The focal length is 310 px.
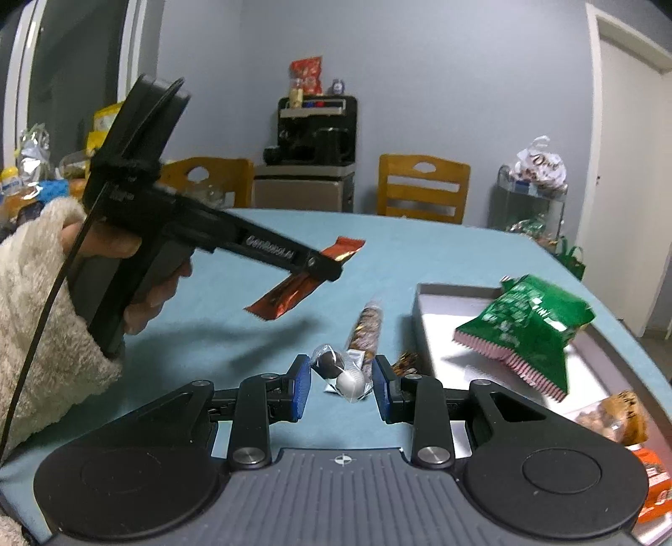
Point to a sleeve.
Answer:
(38, 311)

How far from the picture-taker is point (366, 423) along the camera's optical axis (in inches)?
7.99

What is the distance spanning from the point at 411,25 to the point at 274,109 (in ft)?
2.741

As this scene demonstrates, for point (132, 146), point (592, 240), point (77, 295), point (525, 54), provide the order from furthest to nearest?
point (592, 240), point (525, 54), point (77, 295), point (132, 146)

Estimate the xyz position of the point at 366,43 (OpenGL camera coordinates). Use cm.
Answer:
(11.6, 119.0, -116.8)

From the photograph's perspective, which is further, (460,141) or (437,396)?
(460,141)

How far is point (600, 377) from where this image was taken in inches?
8.45

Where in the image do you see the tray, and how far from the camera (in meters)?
(424, 327), 0.249 meters

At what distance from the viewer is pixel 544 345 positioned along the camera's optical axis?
0.199 metres

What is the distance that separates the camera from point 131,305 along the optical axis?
0.552 ft

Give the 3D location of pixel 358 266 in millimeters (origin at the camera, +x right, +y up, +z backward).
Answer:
(23, 32, -452)

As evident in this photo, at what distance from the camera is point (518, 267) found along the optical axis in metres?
0.482

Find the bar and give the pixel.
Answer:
(294, 290)

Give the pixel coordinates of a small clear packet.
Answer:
(342, 374)

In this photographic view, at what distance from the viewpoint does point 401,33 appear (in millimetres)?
1110

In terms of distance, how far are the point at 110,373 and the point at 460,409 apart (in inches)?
7.81

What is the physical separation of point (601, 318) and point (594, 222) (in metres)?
1.563

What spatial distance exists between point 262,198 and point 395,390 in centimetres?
128.0

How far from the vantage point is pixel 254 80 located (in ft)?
4.402

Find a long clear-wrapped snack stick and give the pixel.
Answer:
[368,327]

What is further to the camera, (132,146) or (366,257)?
(366,257)

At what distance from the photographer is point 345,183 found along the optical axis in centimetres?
127.6
